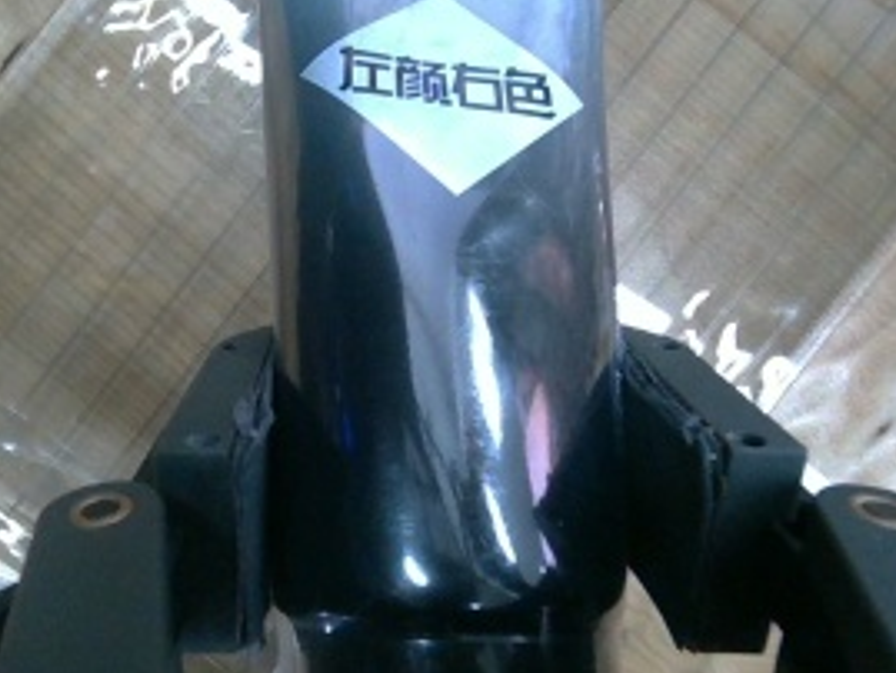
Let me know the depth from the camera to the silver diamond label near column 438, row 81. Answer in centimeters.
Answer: roughly 7.8 centimeters
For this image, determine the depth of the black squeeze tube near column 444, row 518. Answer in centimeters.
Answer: roughly 7.5 centimeters
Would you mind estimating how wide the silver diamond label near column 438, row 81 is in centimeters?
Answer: roughly 2.1 centimeters
